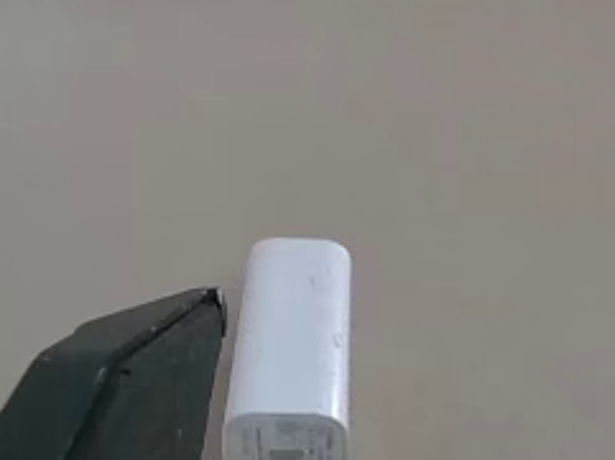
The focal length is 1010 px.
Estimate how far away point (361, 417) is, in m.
0.234
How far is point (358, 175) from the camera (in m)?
0.287
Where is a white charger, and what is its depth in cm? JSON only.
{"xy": [287, 425], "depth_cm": 19.2}
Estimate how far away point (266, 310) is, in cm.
20.8
